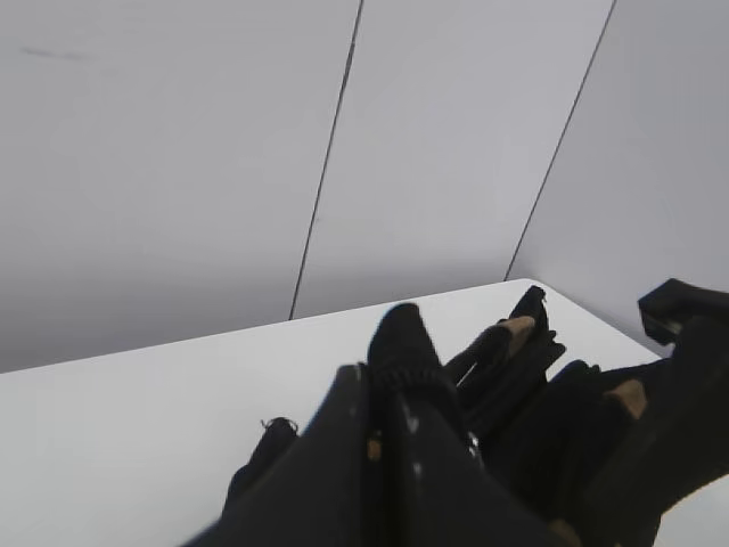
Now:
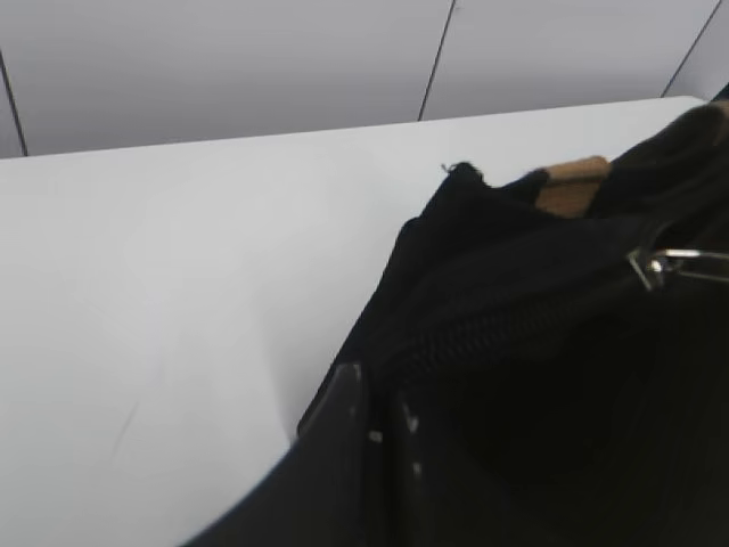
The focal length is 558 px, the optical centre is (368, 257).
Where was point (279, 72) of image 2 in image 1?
[150, 285]
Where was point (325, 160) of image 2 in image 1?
[193, 370]
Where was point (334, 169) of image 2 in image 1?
[202, 379]
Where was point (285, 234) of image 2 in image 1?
[146, 458]
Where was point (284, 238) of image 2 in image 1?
[145, 464]
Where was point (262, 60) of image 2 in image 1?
[132, 276]
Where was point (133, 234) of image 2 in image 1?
out of view
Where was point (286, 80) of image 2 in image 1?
[157, 291]
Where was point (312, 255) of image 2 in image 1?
[175, 480]
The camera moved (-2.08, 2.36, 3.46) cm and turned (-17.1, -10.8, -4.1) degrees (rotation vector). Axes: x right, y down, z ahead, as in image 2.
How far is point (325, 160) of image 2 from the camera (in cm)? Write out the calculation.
Same point in image 1: (193, 370)
Lens distortion: small
With the camera's turn undone = (193, 370) rotated by (17.1, 10.8, 4.1) degrees = (304, 192)
Disparity in y = 192 - 160 = 32 px
Pixels from centre = 192 - 257 = -65 px
Depth = (focal length · move down - pixels from centre · move ahead) / disparity = (558 · 2.36 - (-65) · 3.46) / 32 = (1316.88 - (-224.9)) / 32 = 1541.78 / 32 = 48.2 cm
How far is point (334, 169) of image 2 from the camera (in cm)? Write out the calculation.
Same point in image 1: (202, 379)
Lens distortion: small
With the camera's turn undone = (202, 379) rotated by (17.1, 10.8, 4.1) degrees = (312, 201)
Disparity in y = 201 - 169 = 32 px
Pixels from centre = 201 - 257 = -56 px
Depth = (focal length · move down - pixels from centre · move ahead) / disparity = (558 · 2.36 - (-56) · 3.46) / 32 = (1316.88 - (-193.76)) / 32 = 1510.64 / 32 = 47.2 cm
